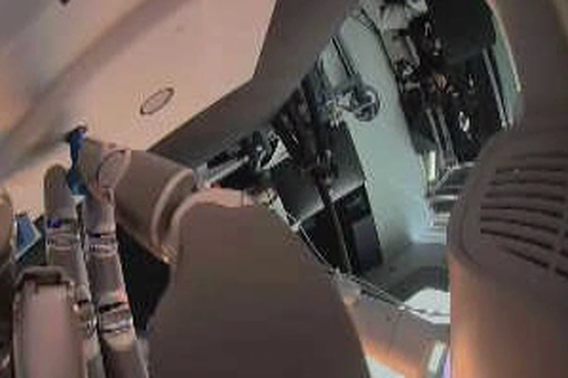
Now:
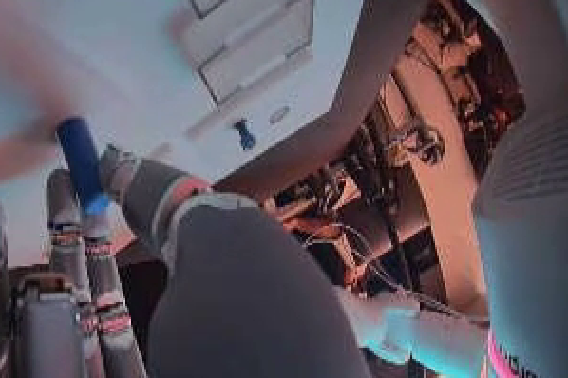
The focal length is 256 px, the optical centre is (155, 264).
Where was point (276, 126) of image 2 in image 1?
[163, 112]
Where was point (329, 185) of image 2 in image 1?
[261, 145]
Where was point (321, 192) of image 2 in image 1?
[254, 153]
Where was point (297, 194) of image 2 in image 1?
[228, 154]
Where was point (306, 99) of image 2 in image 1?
[209, 69]
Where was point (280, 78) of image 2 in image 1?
[129, 46]
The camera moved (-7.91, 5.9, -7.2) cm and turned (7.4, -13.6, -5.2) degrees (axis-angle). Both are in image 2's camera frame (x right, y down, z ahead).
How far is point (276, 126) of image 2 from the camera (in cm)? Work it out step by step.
In image 1: (163, 112)
Lens distortion: too large to triangulate
Depth ≈ 24.8 cm
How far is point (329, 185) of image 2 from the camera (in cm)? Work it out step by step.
In image 1: (261, 145)
Lens distortion: too large to triangulate
Depth ≈ 119.3 cm
